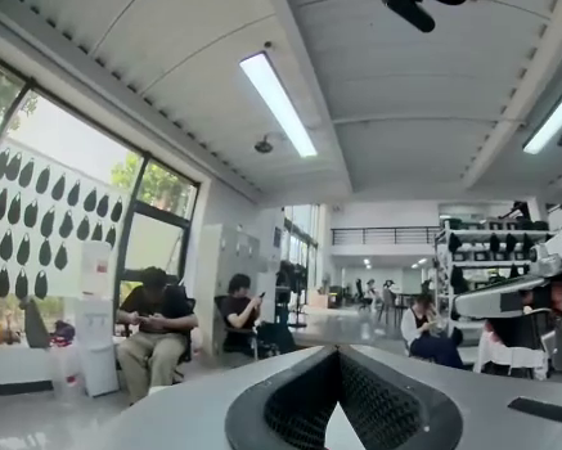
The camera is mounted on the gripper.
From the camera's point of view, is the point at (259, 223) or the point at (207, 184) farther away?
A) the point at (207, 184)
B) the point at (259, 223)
B)
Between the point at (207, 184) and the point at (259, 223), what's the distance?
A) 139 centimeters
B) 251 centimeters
A)
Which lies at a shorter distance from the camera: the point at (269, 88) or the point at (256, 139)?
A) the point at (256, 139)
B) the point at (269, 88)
B)
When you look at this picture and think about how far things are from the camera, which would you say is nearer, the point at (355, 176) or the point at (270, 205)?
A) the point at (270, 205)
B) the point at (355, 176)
B)
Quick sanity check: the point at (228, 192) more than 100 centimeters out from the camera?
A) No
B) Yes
B)
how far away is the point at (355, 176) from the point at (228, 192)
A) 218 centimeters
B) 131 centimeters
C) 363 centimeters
A)
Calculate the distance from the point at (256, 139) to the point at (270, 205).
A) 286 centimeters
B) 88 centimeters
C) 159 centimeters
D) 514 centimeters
C)
